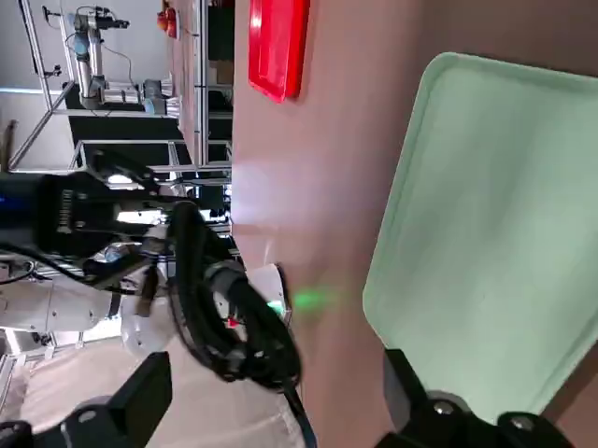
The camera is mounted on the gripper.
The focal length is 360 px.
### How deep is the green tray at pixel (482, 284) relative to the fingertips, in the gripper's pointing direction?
approximately 21 cm

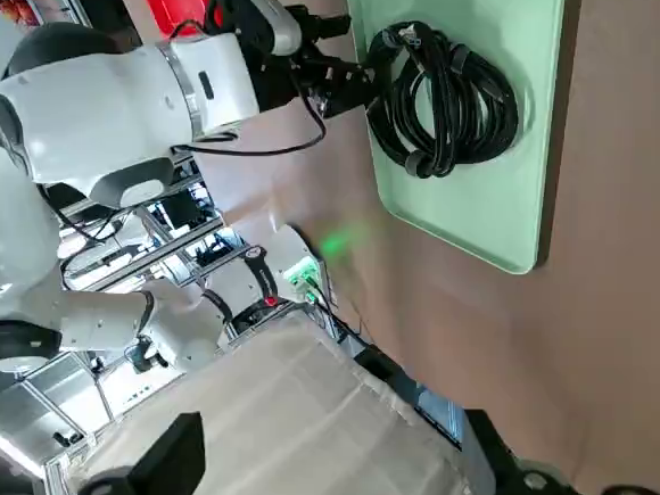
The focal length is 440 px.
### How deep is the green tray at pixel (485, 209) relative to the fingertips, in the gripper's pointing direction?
approximately 39 cm

